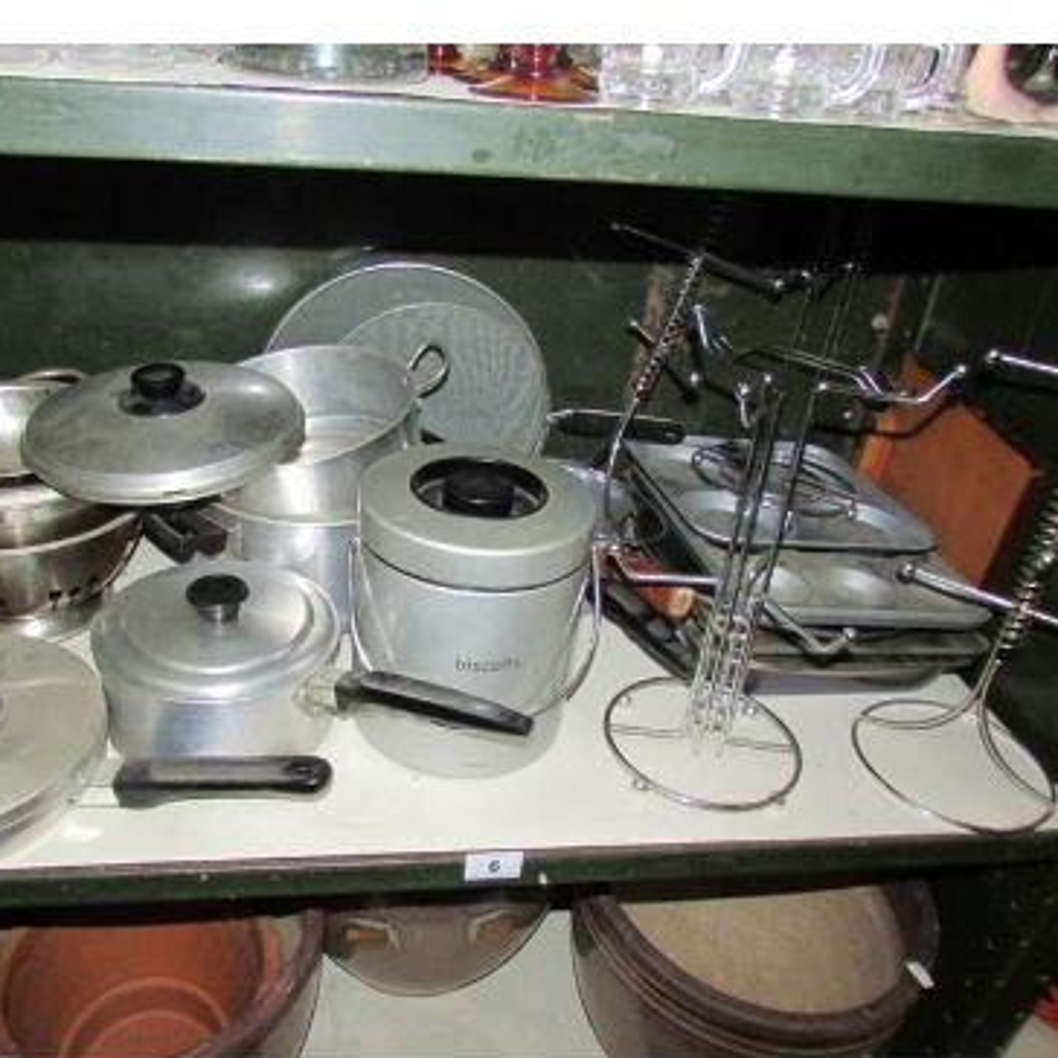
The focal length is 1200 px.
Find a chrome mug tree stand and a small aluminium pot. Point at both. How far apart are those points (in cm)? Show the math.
Chrome mug tree stand: at (745, 565), depth ≈ 83.3 cm
Small aluminium pot: at (242, 667), depth ≈ 76.4 cm
Offset in the image plane ≈ 34.5 cm
Depth offset = 83.3 - 76.4 = 6.9 cm
Straight-line distance = √(offset in the image plane² + depth offset²) = √(34.5² + 6.9²) = 35.2 cm
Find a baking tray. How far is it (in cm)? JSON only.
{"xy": [826, 579], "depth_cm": 91.5}
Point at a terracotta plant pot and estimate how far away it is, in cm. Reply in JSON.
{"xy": [126, 989], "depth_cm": 104.1}
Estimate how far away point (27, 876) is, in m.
0.734
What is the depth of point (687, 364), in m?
1.098
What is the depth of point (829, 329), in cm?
108.7
